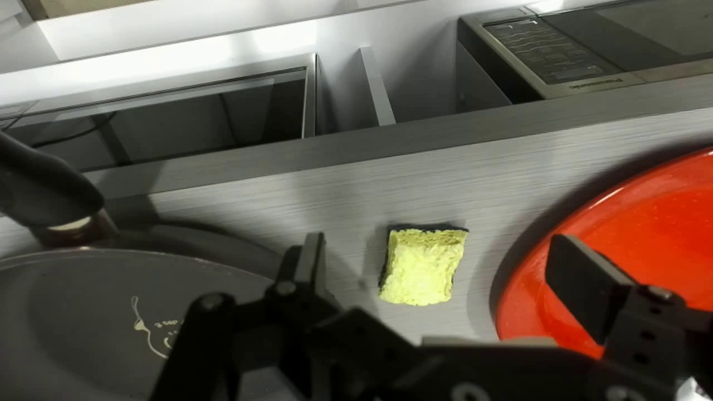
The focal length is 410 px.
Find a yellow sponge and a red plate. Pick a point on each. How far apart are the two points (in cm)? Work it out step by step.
Yellow sponge: pixel (423, 269), depth ≈ 28.1 cm
Red plate: pixel (657, 234), depth ≈ 29.2 cm
Difference in the image plane ≈ 17.1 cm
Depth difference = 29.2 − 28.1 = 1.1 cm
Straight-line distance = √(difference in the image plane² + depth difference²) = √(17.1² + 1.1²) = 17.1 cm
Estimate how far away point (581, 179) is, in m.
0.262
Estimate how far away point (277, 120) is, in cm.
45.6
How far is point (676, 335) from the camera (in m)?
0.091
